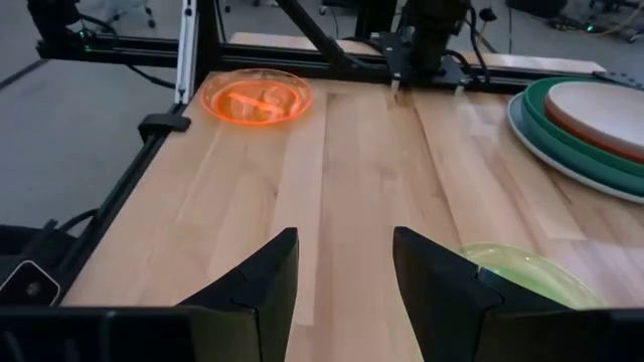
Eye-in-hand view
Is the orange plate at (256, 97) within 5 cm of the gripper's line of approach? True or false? False.
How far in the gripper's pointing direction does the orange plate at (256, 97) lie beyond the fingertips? 38.7 cm.
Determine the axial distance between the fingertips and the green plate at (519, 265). 15.3 cm.
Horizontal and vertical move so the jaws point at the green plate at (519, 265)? Right: 16.9 cm, down: 11.7 cm.
